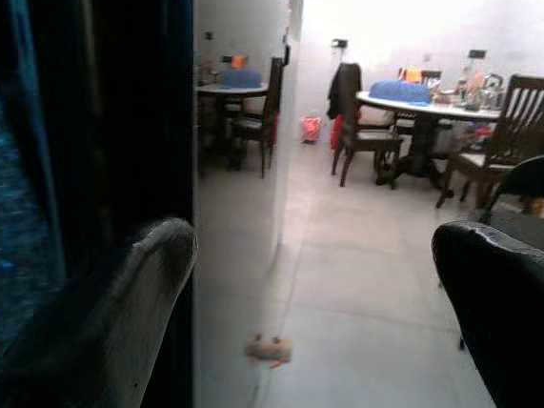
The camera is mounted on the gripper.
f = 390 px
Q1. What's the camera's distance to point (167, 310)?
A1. 0.090m

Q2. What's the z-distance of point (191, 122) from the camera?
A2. 0.250m

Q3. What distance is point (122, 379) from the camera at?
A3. 0.066m

